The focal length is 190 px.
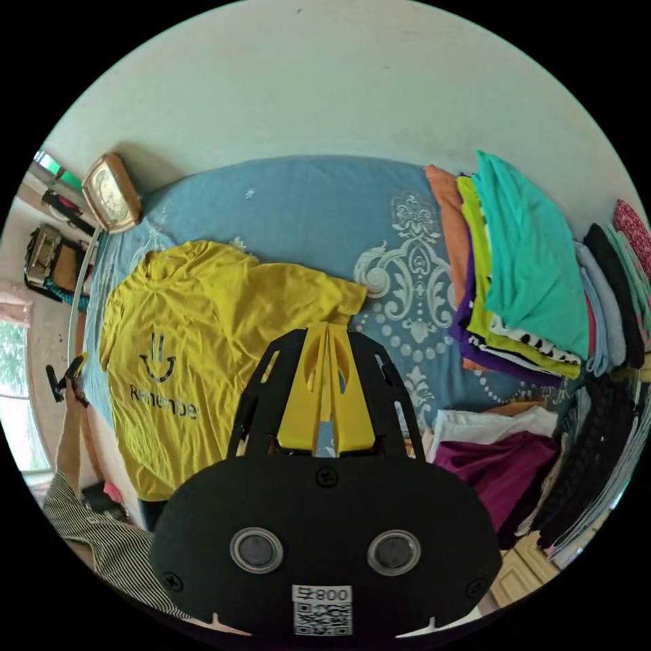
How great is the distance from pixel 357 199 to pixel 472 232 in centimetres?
24.0

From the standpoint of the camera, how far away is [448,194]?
0.943 ft

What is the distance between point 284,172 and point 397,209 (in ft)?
0.96

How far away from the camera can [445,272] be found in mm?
318

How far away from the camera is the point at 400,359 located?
1.014 feet

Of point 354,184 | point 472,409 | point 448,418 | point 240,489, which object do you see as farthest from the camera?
point 354,184

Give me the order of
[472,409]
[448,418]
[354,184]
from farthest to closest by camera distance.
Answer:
[354,184] → [472,409] → [448,418]

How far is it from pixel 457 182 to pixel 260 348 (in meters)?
0.54

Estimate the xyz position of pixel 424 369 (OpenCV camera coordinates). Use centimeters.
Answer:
(16.6, 6.8, 30.2)

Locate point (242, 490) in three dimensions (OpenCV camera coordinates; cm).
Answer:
(-2.4, 4.5, 3.9)

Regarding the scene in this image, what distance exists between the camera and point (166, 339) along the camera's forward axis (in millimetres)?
360

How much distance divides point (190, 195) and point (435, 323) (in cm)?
75.0

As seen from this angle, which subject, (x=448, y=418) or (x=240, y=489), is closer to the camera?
(x=240, y=489)

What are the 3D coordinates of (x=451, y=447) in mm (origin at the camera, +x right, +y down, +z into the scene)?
(177, 168, 209)

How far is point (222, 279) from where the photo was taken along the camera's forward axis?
13.75 inches

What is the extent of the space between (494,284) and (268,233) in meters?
0.41

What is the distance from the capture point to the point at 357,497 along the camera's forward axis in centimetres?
3.9

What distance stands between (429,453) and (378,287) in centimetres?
29.5

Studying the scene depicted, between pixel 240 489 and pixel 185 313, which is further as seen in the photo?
pixel 185 313

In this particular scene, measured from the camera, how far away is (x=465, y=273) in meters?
0.28

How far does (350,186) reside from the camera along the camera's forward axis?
0.35m

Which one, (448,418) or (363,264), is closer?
(448,418)

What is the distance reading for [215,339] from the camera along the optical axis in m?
0.34
